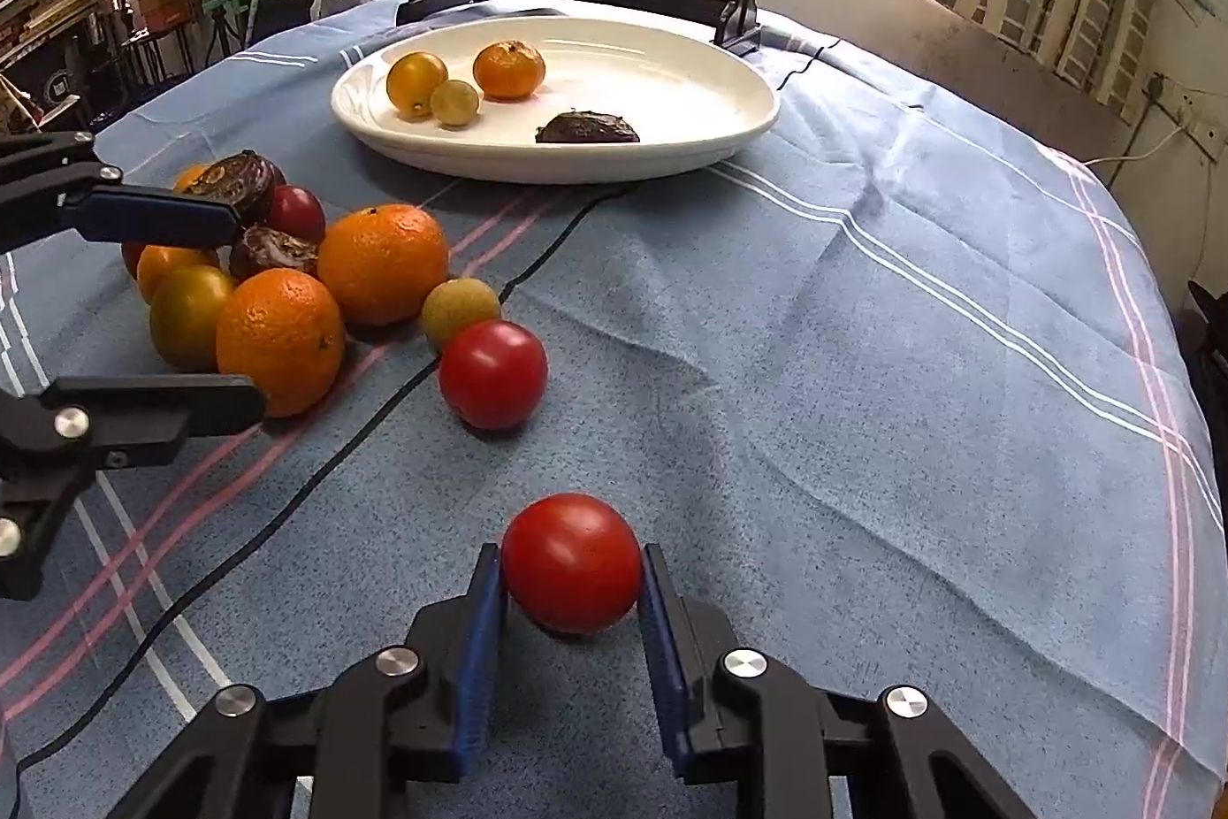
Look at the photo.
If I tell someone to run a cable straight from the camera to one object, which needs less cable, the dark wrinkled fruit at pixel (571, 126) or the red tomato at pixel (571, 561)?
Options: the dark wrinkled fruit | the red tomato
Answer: the red tomato
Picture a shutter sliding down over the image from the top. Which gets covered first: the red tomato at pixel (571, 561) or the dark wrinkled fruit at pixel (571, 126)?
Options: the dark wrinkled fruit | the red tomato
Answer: the dark wrinkled fruit
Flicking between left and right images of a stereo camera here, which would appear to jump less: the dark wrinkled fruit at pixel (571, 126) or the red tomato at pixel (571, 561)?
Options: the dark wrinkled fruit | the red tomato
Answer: the dark wrinkled fruit
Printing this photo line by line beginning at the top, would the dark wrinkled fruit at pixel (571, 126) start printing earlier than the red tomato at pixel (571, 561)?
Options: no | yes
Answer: yes
